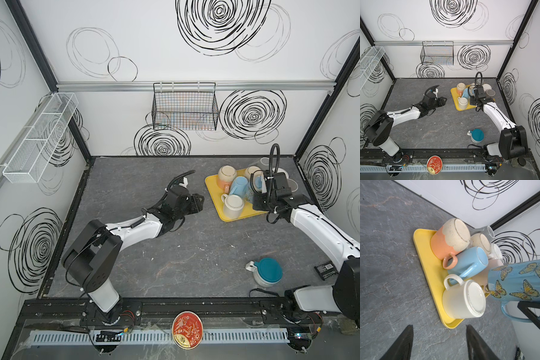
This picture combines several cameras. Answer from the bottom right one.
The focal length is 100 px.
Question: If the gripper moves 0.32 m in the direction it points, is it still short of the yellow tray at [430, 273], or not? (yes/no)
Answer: No

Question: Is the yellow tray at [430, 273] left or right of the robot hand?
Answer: Left

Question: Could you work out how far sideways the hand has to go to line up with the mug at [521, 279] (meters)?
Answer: 0.167 m right

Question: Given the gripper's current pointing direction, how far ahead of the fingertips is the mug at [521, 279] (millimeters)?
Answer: Approx. 113 mm

